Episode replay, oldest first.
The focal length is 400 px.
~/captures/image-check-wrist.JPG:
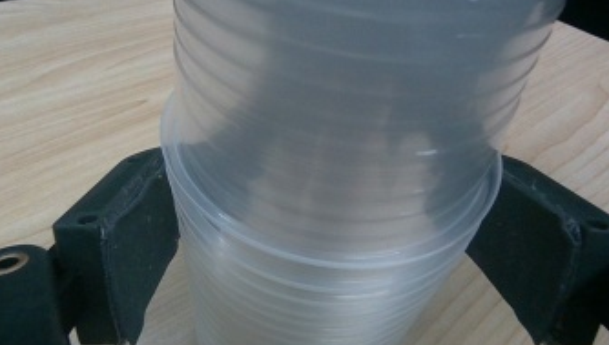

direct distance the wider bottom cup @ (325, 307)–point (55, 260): 49 mm.
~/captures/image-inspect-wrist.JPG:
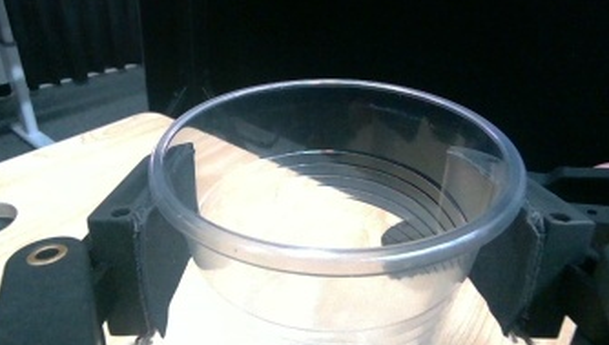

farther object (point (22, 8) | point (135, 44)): Point (135, 44).
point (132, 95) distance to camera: 2022 mm.
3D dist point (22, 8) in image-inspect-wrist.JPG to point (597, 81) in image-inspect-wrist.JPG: 2203 mm.
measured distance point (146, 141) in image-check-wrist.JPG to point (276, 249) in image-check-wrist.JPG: 170 mm.
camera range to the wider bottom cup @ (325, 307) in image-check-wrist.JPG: 77 mm.
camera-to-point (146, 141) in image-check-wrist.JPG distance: 216 mm.
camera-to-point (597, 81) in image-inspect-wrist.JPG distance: 709 mm.
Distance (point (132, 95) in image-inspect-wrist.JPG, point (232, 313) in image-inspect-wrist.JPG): 2187 mm.
